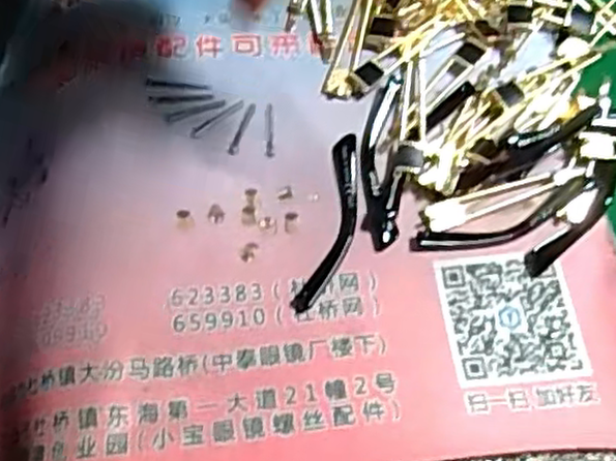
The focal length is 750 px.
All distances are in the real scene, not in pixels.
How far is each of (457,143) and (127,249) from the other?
0.14 m

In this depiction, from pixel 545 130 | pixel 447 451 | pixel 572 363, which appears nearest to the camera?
pixel 447 451

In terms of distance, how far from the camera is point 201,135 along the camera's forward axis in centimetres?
29.6

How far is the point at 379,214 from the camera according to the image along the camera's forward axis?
0.29m

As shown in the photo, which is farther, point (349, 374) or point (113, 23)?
point (113, 23)

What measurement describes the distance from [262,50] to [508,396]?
17.0 centimetres

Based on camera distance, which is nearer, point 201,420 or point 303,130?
point 201,420

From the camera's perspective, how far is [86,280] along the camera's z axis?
0.29 meters

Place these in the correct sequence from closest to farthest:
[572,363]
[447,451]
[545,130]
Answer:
[447,451] < [572,363] < [545,130]

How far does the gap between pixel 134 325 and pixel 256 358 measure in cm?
4.6

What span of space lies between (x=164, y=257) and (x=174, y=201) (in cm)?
2.3

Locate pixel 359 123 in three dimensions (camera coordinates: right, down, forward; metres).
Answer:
(0.021, -0.043, 0.305)

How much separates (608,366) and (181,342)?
153 mm

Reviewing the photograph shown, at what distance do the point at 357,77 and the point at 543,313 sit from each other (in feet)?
0.39

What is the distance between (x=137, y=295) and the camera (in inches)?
10.96

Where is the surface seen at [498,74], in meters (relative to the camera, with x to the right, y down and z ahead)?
(0.079, -0.065, 0.317)

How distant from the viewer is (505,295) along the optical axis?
283 mm

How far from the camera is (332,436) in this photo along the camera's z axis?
255mm

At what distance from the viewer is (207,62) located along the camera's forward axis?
0.31 metres

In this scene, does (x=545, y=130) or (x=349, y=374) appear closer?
(x=349, y=374)

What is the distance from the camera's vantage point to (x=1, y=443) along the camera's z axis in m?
0.29

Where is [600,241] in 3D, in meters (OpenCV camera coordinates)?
(0.112, 0.004, 0.291)

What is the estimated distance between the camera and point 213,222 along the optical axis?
0.945ft
